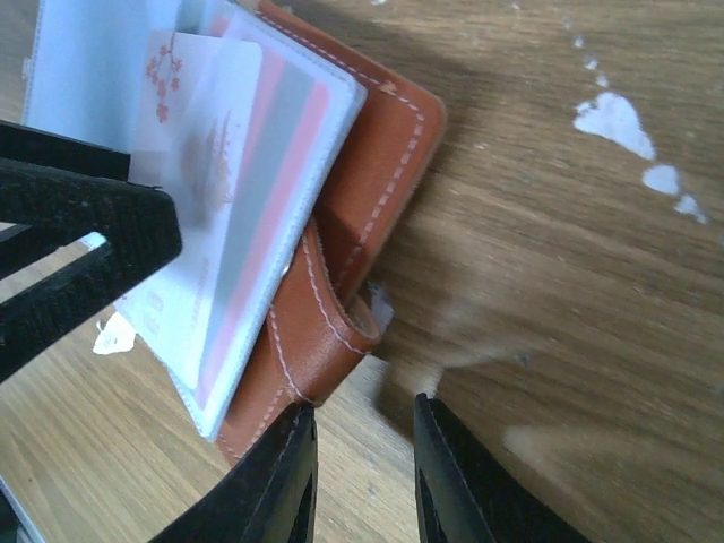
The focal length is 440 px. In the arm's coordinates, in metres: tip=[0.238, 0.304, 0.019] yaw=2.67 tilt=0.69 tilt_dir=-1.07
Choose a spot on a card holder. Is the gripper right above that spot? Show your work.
Card holder: pixel (320, 328)
Spot straight below the gripper: (387, 411)
Gap right in the image ≈ -0.003 m
Gap up in the image ≈ 0.023 m
Image right, in the arm's axes = (cos(yaw), sin(yaw)) = (cos(2.67), sin(2.67)) = (-0.891, 0.454)
Image up, in the arm's axes = (-sin(yaw), cos(yaw)) = (-0.454, -0.891)
Move = gap right · image right + gap up · image up = -0.003 · (-0.891, 0.454) + 0.023 · (-0.454, -0.891) = (-0.008, -0.022) m
Target = tip + move = (0.238, 0.304) + (-0.008, -0.022) = (0.230, 0.282) m
Length of the move = √((-0.008)² + (-0.022)²) = 0.023 m
Lined up (within 0.02 m)? 0.023 ≥ 0.02, so no
